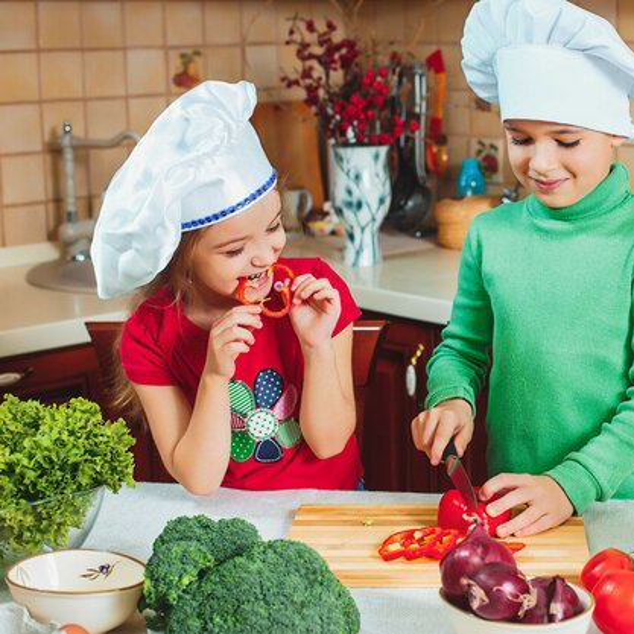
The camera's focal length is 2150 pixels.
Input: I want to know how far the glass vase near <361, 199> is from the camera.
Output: 4.14 metres
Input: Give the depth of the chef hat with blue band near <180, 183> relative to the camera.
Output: 2.59 metres
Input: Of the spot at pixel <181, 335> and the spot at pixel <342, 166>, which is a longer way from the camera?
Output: the spot at pixel <342, 166>
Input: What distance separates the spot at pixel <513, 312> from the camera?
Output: 2.91 metres
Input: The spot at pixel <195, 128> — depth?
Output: 2.60 metres
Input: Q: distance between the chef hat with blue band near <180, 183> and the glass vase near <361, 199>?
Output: 1.55 metres
